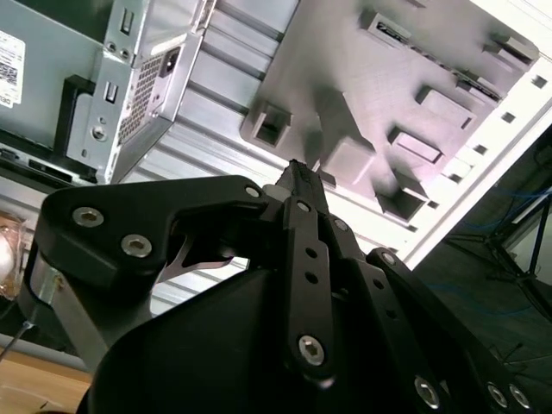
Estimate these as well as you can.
Query: Of pixel <523, 220> and pixel <490, 385>, which is a longer way from the camera? Tell me briefly.
Result: Of pixel <523, 220> and pixel <490, 385>, the one farther from the camera is pixel <523, 220>.
Query: Of pixel <450, 272> and pixel <165, 146>, which is a longer way from the camera? Tell me briefly.
Result: Of pixel <450, 272> and pixel <165, 146>, the one farther from the camera is pixel <450, 272>.
Query: Of pixel <332, 242> and pixel <377, 313>, which is a longer way from the camera? Tell me briefly.
Result: Of pixel <332, 242> and pixel <377, 313>, the one farther from the camera is pixel <332, 242>.
Query: Quick one: depth of pixel <100, 216>? Report lengths in m. Tell me briefly.
Result: The estimated depth of pixel <100, 216> from the camera is 0.079 m.
